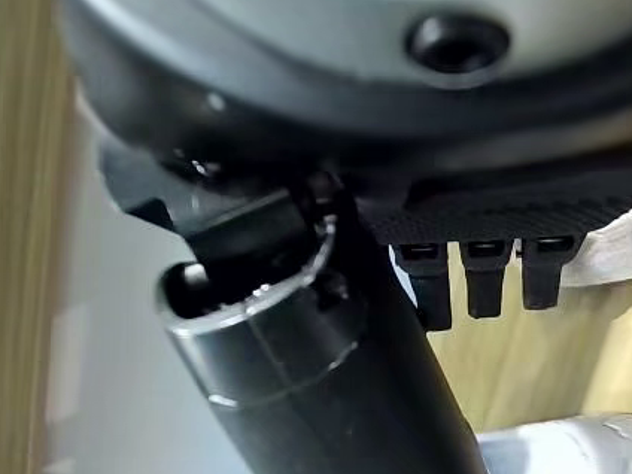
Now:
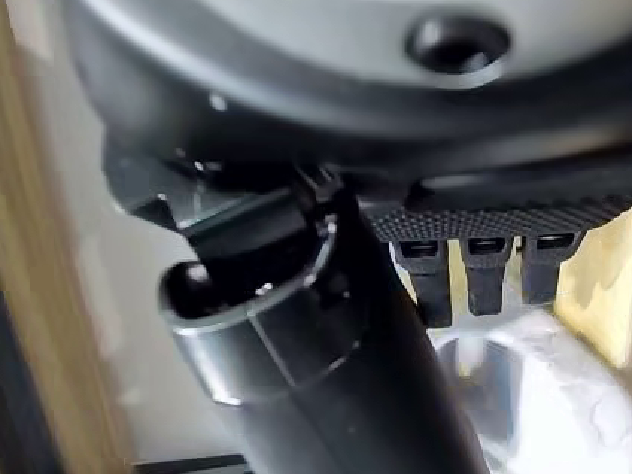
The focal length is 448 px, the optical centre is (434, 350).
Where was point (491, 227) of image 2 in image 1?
on the gripper
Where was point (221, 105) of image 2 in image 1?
on the gripper
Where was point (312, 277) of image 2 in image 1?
on the gripper
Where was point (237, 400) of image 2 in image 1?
on the gripper
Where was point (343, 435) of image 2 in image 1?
on the gripper
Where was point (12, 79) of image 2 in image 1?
[50, 138]
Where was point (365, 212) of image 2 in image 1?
on the gripper
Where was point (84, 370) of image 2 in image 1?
[15, 436]
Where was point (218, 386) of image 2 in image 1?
on the gripper
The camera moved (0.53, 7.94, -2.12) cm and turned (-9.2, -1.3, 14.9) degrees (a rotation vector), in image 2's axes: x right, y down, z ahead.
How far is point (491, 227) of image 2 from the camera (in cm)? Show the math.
In image 1: it moves with the camera, so can't triangulate
Depth by eye ≈ 7.4 cm
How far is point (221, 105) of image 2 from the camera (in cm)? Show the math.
In image 1: it moves with the camera, so can't triangulate
Depth by eye ≈ 4.5 cm
